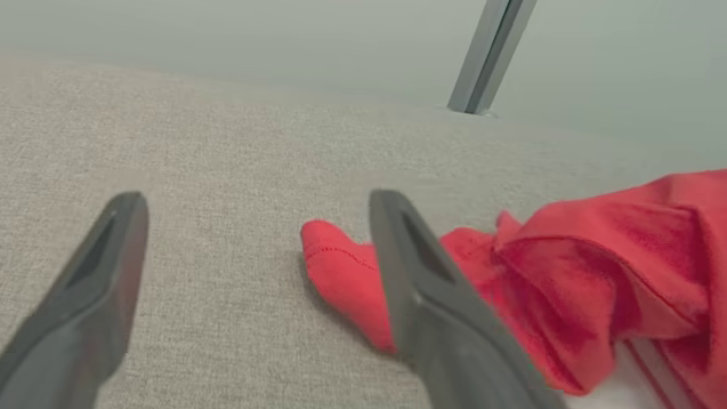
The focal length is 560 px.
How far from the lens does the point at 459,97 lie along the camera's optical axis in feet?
2.683

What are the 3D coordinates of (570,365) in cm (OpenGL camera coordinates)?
(7.7, -6.1, -23.1)

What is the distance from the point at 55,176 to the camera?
0.283 meters

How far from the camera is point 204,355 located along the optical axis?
0.221 m

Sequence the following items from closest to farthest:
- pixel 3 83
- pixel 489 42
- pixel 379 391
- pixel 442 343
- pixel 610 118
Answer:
pixel 442 343 → pixel 379 391 → pixel 3 83 → pixel 489 42 → pixel 610 118

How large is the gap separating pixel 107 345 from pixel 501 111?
822 millimetres

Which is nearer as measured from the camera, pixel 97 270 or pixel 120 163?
pixel 97 270

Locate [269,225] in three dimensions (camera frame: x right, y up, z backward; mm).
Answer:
(-49, -11, -293)

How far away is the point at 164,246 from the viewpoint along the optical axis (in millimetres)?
261

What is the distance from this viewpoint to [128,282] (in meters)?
0.085

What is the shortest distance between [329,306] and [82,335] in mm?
191

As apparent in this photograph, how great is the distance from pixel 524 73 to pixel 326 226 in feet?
2.078

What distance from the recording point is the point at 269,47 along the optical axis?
0.725 meters

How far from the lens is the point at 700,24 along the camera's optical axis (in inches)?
31.59

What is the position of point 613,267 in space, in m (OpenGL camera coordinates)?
(0.092, -0.023, -0.226)

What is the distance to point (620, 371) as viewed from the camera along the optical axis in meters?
0.271

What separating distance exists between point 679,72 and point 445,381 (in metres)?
0.902

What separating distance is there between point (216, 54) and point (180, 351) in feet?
1.890

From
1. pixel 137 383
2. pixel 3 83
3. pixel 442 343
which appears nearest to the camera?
pixel 442 343

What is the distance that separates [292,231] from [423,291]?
0.215 metres

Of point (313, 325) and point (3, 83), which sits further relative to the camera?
point (3, 83)

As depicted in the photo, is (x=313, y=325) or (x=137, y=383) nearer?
(x=137, y=383)

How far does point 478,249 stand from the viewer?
0.950 ft
